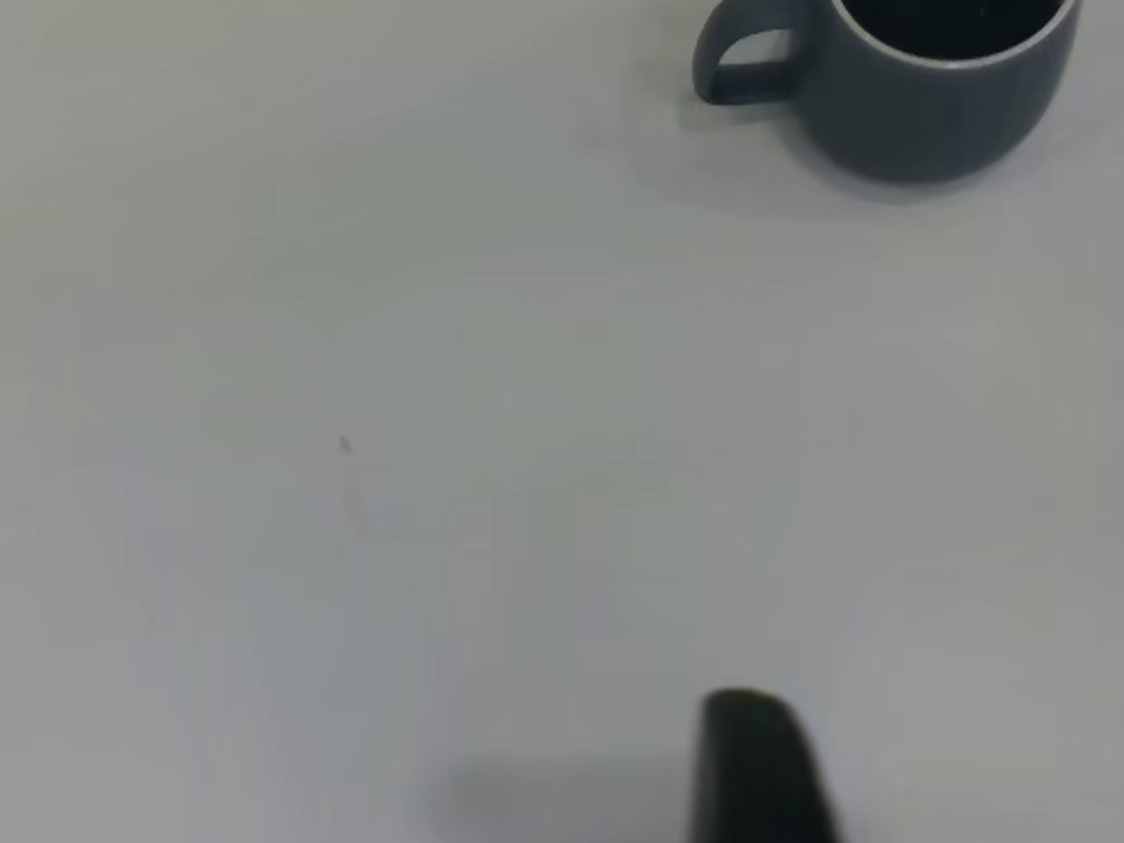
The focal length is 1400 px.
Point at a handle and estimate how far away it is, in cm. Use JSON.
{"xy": [771, 7], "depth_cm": 46.6}
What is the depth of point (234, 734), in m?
0.512
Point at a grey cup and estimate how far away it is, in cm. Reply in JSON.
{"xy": [892, 113], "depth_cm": 46.8}
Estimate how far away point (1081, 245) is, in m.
0.505
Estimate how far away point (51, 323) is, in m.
0.560
